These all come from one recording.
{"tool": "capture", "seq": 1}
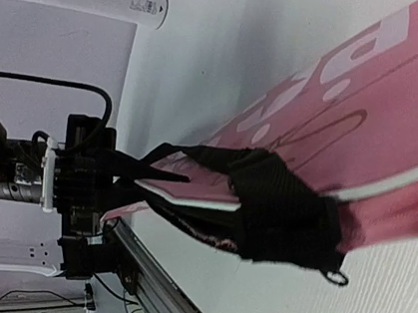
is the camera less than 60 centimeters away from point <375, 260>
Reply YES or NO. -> YES.
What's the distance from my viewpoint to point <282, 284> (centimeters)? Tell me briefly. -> Approximately 34.6 centimeters.
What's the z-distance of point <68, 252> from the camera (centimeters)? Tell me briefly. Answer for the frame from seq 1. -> About 61.1 centimeters.
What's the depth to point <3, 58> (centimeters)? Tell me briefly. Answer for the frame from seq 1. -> 62.5 centimeters or so.
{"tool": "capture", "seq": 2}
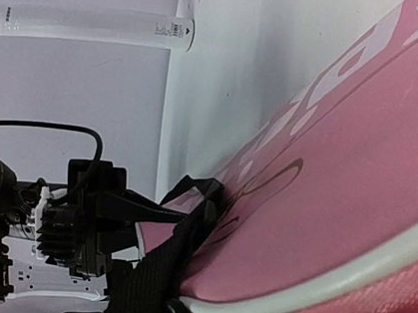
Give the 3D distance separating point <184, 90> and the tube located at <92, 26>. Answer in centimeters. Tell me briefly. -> I'd say 21.9 centimeters.
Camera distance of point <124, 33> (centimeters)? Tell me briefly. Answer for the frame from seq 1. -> It's about 75.9 centimeters away.
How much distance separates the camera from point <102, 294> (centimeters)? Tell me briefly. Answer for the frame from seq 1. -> 81.5 centimeters or so.
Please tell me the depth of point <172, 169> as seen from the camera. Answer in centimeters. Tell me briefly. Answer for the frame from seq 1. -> Somewhere near 34.5 centimeters.
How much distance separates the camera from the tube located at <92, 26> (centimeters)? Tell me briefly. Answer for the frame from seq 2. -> 56.4 centimeters.
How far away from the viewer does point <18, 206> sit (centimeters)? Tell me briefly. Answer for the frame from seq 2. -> About 27.3 centimeters from the camera.
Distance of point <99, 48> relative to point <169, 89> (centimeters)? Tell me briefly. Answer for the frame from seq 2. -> Looks like 19.0 centimeters.
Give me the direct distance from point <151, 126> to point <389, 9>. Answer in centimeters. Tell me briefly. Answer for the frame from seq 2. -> 65.3 centimeters
